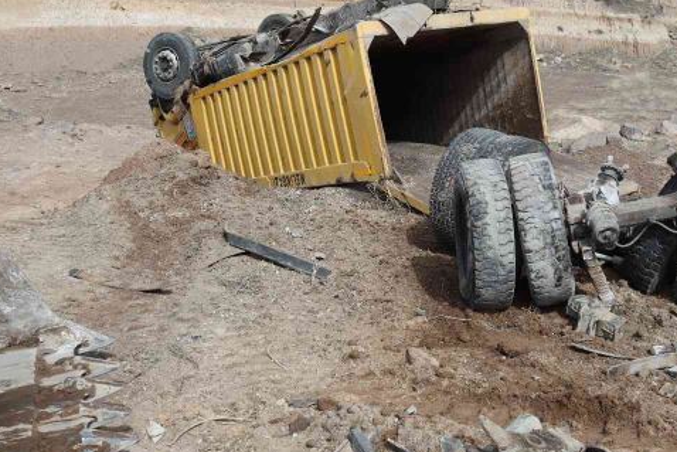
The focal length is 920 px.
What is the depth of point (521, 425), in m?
4.277
